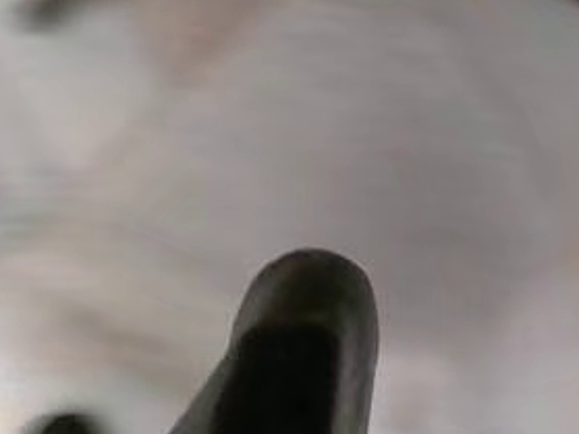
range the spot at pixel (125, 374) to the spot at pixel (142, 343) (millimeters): 26
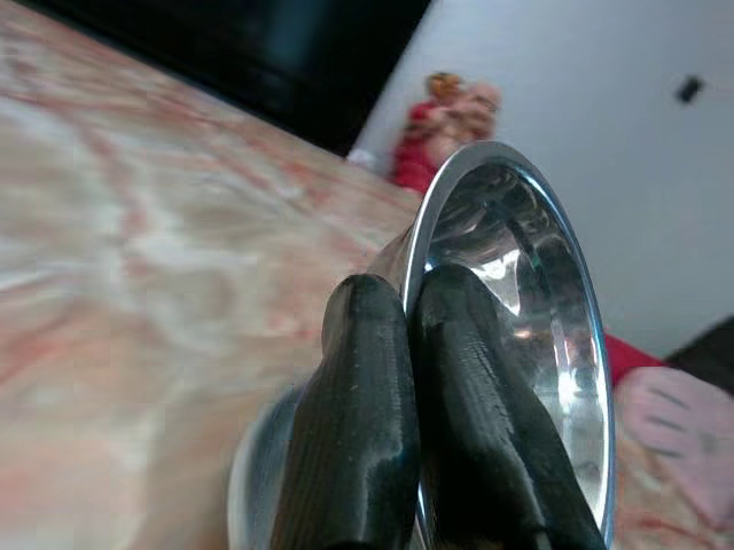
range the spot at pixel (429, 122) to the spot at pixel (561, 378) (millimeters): 1128
